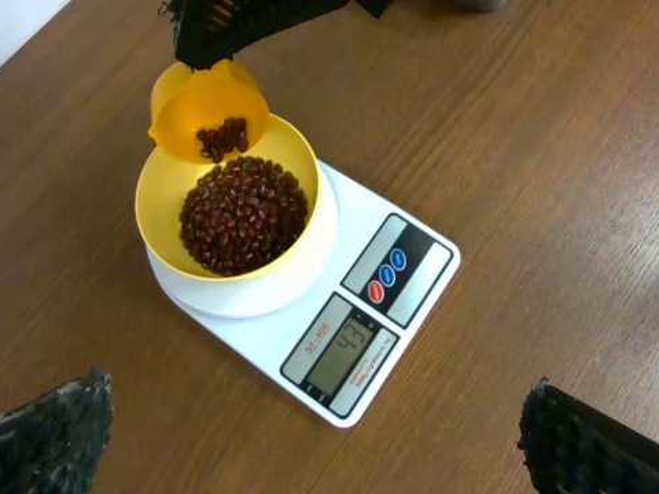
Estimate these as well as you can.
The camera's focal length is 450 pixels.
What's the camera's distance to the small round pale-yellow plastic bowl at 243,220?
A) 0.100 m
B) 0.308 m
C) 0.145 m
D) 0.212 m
B)
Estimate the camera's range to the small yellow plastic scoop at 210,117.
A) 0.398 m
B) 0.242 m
B)
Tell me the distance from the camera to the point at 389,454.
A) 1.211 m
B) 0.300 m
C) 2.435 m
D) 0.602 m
B)
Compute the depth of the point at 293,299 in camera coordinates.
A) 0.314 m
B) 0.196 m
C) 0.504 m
A)
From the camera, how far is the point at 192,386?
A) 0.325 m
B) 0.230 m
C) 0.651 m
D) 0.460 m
A)
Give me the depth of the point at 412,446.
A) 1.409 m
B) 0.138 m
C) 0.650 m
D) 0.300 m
D)
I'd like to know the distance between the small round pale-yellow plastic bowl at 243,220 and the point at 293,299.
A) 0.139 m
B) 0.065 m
B)
